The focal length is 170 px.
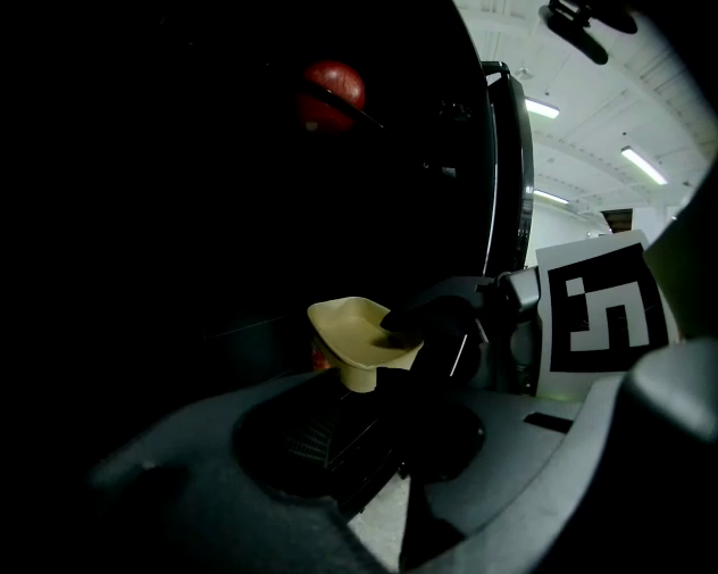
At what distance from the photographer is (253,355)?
0.297 meters

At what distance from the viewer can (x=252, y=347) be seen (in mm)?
293

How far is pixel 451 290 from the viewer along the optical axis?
13.7 cm

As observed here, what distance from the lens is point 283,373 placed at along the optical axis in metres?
0.346

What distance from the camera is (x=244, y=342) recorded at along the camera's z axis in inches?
11.09

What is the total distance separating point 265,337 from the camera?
311 mm

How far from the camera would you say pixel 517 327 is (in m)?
0.078

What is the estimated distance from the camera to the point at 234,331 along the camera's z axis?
0.870ft

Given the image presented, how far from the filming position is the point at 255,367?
0.981ft
